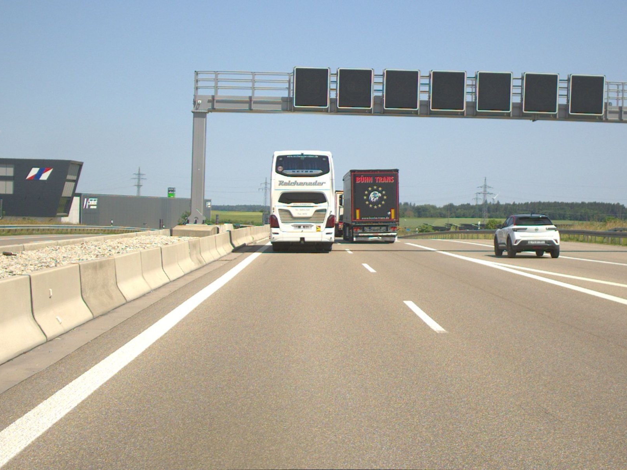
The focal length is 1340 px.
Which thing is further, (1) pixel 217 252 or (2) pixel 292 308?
(1) pixel 217 252

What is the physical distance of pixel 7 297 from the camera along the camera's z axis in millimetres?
14118

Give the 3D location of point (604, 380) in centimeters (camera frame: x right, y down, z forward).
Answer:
(268, 133, 1233)

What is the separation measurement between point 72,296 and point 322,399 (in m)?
7.65

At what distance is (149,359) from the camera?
1375 centimetres

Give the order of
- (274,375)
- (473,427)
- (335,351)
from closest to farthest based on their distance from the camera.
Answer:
(473,427)
(274,375)
(335,351)

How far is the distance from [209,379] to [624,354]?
4.76 m

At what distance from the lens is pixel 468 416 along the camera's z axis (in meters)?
10.0

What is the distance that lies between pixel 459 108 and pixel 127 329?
1497 inches

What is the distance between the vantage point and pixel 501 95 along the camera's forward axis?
53.8 m

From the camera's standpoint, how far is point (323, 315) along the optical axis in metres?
19.8

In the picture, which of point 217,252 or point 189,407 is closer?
point 189,407

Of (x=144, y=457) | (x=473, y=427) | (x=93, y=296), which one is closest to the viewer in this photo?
(x=144, y=457)

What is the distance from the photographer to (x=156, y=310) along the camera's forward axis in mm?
20493

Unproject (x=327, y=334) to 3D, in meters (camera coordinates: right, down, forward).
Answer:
(0.17, 1.23, 16.72)

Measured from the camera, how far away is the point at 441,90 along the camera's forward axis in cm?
5354

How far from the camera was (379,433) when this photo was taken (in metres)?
9.24

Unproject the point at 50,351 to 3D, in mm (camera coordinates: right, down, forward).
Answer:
(-2876, 1262, 14734)

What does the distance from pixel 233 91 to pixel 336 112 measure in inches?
166

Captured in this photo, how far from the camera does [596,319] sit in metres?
19.1

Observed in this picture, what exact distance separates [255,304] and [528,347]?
7.59 meters

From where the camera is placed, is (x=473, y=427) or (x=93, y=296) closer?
(x=473, y=427)

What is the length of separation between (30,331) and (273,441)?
6614 millimetres
